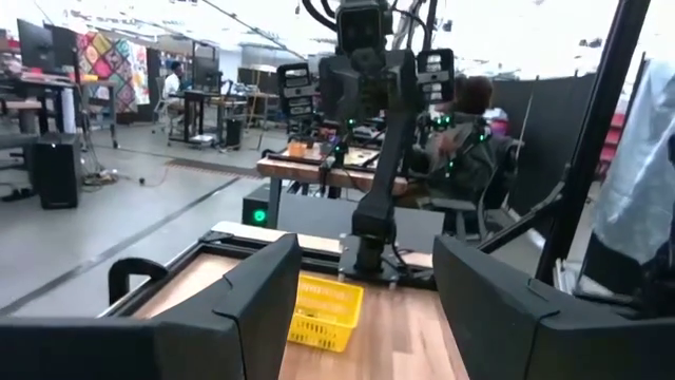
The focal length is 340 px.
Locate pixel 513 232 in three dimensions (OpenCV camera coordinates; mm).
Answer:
(339, 78, 665)

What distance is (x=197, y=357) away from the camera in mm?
43

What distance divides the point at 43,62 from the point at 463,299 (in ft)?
15.996

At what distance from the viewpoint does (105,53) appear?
15.656 ft

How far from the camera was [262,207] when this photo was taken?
2277 millimetres

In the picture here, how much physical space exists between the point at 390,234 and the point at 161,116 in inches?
233.62

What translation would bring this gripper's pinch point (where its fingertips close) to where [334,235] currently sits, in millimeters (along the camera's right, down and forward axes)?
(-34, 199, 1624)

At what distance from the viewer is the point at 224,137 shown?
5732mm

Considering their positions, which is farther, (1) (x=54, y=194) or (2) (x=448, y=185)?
(1) (x=54, y=194)

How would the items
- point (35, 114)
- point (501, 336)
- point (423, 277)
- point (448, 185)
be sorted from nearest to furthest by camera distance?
point (501, 336)
point (423, 277)
point (448, 185)
point (35, 114)

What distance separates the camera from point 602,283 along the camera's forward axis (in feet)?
8.523

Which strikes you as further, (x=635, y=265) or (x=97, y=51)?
(x=97, y=51)

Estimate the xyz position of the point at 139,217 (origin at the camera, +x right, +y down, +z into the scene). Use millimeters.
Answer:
(-1757, 221, 2983)

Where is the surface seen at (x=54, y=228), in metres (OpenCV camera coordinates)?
(-2.191, 0.274, 2.594)

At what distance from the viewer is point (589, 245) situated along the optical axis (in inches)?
108.10

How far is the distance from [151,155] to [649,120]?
18.399ft

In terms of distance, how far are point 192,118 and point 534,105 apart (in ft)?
16.046

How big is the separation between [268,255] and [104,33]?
611.1 centimetres

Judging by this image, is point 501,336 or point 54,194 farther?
point 54,194

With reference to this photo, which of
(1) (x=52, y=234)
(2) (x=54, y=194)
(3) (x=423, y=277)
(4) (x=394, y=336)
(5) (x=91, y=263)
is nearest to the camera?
(4) (x=394, y=336)

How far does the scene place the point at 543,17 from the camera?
418.3cm

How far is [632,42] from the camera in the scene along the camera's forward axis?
559 mm

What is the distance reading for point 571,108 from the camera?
10.491ft

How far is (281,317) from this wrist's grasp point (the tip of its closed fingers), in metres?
0.037

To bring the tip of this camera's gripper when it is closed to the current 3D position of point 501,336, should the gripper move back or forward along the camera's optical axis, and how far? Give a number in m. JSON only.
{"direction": "back", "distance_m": 0.039}

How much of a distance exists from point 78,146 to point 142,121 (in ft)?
8.845

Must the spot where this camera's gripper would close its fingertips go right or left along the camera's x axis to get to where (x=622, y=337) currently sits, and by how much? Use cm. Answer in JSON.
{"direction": "right", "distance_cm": 2.8}
